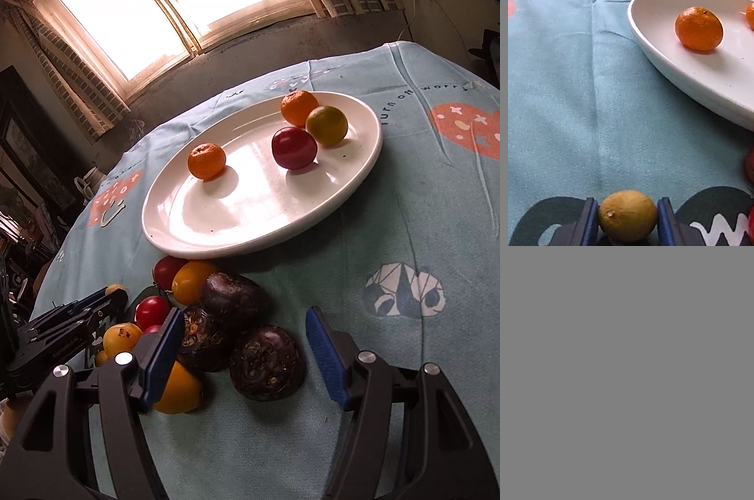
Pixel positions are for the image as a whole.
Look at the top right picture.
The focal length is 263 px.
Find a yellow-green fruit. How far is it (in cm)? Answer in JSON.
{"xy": [627, 215], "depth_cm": 11.0}
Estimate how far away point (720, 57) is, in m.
0.23
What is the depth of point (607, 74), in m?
0.20
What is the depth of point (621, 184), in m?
0.14
